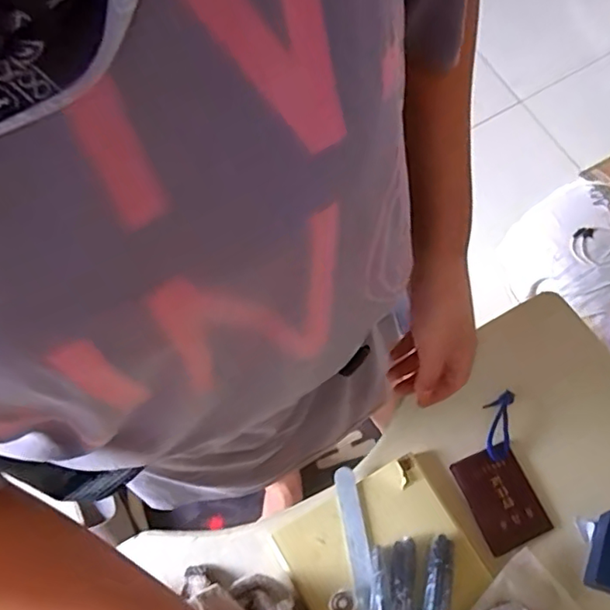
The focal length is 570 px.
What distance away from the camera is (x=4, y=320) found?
0.210 metres

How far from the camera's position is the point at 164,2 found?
19.3 cm

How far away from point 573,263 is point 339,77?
100.4cm

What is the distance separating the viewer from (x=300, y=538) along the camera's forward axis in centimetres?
55.8

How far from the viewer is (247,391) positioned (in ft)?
1.194

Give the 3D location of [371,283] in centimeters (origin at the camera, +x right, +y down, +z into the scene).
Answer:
(3.9, -1.0, 33.2)

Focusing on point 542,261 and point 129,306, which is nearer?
point 129,306

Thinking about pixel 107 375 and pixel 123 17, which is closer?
pixel 123 17

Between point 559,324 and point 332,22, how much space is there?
557 millimetres

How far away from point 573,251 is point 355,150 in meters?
0.992

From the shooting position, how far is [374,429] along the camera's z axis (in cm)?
138.8

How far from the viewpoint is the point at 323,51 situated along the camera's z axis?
0.219 meters

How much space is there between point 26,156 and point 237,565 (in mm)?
490

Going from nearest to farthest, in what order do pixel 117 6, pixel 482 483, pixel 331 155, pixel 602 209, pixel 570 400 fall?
1. pixel 117 6
2. pixel 331 155
3. pixel 482 483
4. pixel 570 400
5. pixel 602 209

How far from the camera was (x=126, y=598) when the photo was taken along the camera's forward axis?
1.173 feet

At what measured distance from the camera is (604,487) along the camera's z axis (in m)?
0.583

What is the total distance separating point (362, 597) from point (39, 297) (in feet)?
1.408

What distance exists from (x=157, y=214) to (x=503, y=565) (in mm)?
482

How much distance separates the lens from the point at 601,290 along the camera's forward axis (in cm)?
104.5

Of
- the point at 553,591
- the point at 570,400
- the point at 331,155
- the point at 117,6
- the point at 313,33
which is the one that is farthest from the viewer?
the point at 570,400

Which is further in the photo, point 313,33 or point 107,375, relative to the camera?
point 107,375

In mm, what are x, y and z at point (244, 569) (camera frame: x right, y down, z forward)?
(-63, 272, 572)

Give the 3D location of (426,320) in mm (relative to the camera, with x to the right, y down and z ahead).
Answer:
(98, 14, 457)
